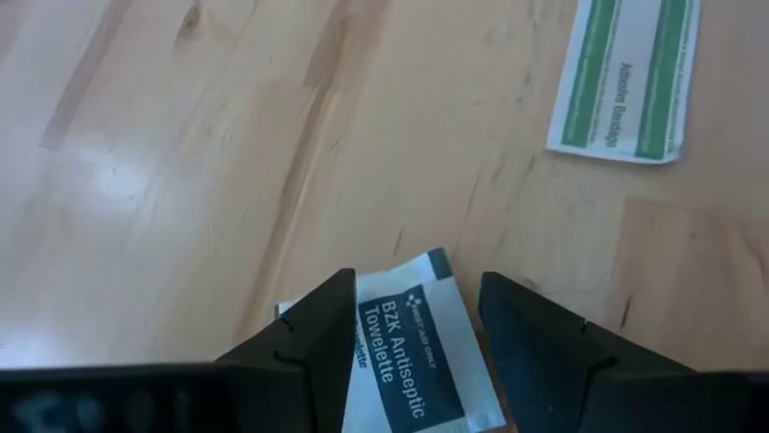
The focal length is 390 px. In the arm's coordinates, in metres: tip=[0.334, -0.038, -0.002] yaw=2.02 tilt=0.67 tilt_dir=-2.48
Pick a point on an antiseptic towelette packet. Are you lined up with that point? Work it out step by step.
Antiseptic towelette packet: at (409, 343)
Going straight down, the gripper lands at: (423, 287)
Offset right in the image ≈ -0.004 m
Offset up in the image ≈ -0.015 m
Image right, in the arm's axes = (cos(yaw), sin(yaw)) = (cos(2.02), sin(2.02)) = (-0.434, 0.901)
Image up, in the arm's axes = (-sin(yaw), cos(yaw)) = (-0.901, -0.434)
Move = offset right · image right + offset up · image up = -0.004 · (-0.434, 0.901) + (-0.015) · (-0.901, -0.434) = (0.015, 0.003) m
Goal = tip + move = (0.334, -0.038) + (0.015, 0.003) = (0.349, -0.035) m
Length of the move = √(0.015² + 0.003²) = 0.015 m
Lined up (within 0.02 m)? 0.015 < 0.02, so yes
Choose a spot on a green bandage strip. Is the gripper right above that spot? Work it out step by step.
Green bandage strip: at (625, 72)
Going straight down, the gripper lands at: (423, 287)
Offset right in the image ≈ 0.056 m
Offset up in the image ≈ 0.055 m
Image right, in the arm's axes = (cos(yaw), sin(yaw)) = (cos(2.02), sin(2.02)) = (-0.434, 0.901)
Image up, in the arm's axes = (-sin(yaw), cos(yaw)) = (-0.901, -0.434)
Move = offset right · image right + offset up · image up = 0.056 · (-0.434, 0.901) + 0.055 · (-0.901, -0.434) = (-0.074, 0.027) m
Goal = tip + move = (0.334, -0.038) + (-0.074, 0.027) = (0.260, -0.011) m
Length of the move = √((-0.074)² + 0.027²) = 0.079 m
Lined up (within 0.02 m)? 0.079 ≥ 0.02, so no
